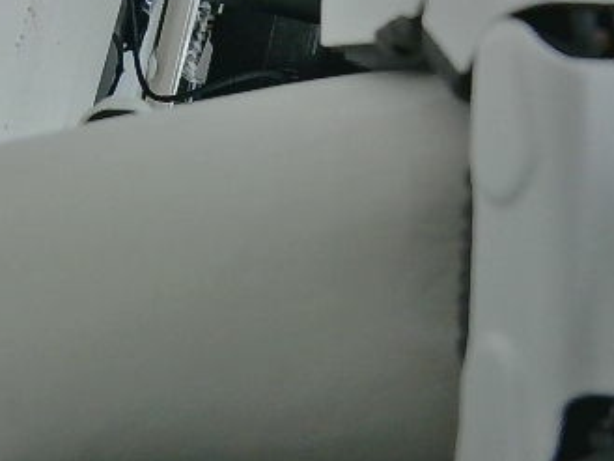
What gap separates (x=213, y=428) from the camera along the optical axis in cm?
11.0

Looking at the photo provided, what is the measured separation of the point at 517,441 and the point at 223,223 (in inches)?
1.72

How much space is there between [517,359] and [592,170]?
0.020m

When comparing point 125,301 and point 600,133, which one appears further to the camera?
point 125,301

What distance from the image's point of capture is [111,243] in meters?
0.111

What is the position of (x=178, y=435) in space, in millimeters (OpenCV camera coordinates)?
(-17, 26, 110)

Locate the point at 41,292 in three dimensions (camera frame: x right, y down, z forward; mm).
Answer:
(-35, 8, 111)

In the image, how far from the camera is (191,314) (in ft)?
0.354

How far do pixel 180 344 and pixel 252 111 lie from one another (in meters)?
0.034

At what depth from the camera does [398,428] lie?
4.22 inches

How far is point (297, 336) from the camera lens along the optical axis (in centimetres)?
10.7

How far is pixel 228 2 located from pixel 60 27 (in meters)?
0.269

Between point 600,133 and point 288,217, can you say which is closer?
point 600,133

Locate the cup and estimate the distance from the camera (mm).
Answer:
(202, 342), 108 mm

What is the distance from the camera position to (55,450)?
11.3 centimetres

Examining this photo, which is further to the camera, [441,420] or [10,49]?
[10,49]

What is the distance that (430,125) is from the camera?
109 mm

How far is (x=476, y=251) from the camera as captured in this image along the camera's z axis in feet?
0.316
